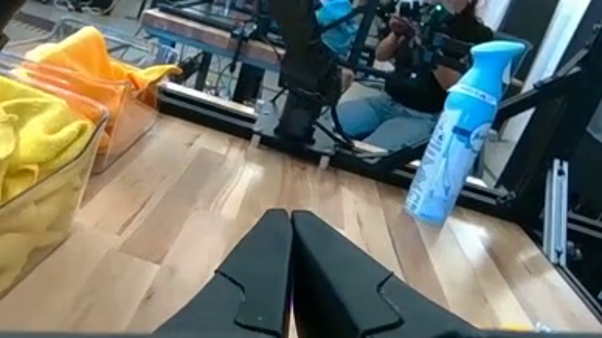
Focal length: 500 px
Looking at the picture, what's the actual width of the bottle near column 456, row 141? 5.7 cm
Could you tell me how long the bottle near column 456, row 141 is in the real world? 24.5 cm
